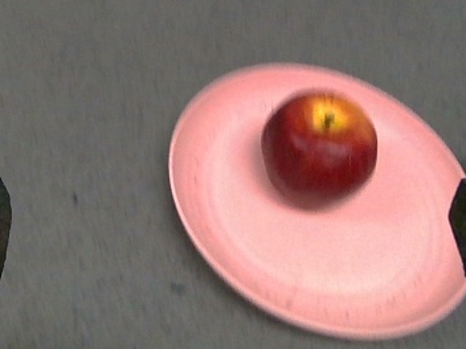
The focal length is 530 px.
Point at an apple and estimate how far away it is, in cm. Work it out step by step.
Pixel: (318, 138)
Endpoints: (265, 164), (372, 126)
Apparent size = sqrt((372 - 265)**2 + (164 - 126)**2) = 114 px
Real size ~ 7.6 cm
Distance from the camera = focal length * real size / apparent size = 530 * 7.6 / 114 = 35.3 cm
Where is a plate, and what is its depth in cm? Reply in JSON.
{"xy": [366, 267], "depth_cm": 36.1}
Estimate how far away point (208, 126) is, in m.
0.419
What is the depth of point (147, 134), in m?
0.426
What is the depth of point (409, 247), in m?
0.375
